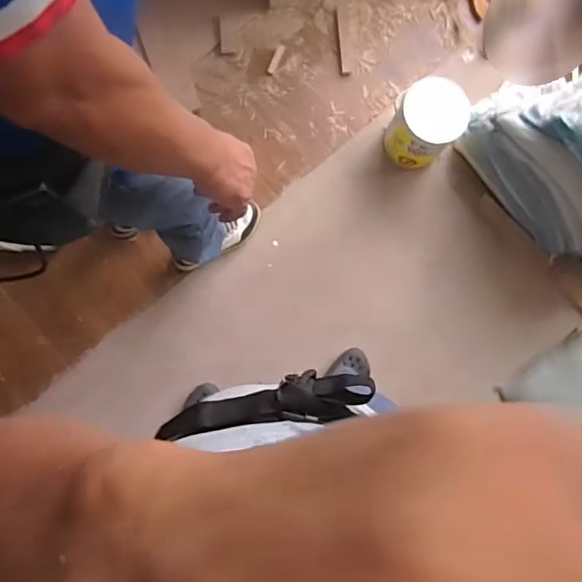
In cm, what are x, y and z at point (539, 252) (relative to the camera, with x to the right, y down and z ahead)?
(67.9, -10.5, 141.3)

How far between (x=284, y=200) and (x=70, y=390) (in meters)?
0.76

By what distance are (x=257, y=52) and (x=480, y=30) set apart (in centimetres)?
65.3

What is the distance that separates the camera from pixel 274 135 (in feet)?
4.75

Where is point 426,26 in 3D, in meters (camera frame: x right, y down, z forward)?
(0.392, -0.764, 1.484)

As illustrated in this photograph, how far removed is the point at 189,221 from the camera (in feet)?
3.10

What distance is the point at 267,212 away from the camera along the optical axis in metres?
1.41

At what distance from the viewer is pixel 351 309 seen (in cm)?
144.2

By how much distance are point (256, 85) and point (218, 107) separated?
132mm

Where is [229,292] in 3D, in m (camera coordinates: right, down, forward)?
(-0.164, 0.004, 1.367)

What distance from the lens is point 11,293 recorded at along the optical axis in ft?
4.26

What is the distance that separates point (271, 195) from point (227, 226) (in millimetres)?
176

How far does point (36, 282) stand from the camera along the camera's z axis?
1297 mm

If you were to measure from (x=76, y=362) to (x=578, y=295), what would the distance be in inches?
53.71

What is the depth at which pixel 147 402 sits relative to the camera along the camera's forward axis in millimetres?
1370

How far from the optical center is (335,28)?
1.46m

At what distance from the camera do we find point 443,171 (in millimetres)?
1448

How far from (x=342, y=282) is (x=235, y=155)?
0.88m
